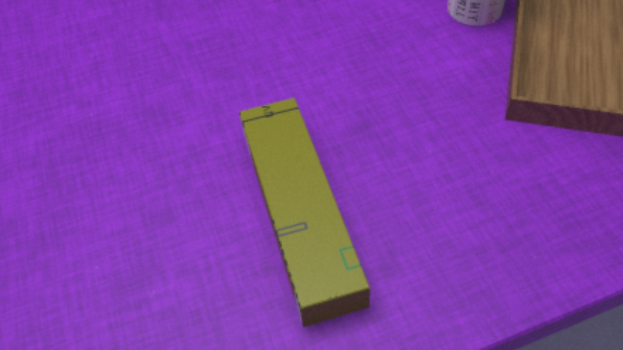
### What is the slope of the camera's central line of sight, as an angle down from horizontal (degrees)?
52

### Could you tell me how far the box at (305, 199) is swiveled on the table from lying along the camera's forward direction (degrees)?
12

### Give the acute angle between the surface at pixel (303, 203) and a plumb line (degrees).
90

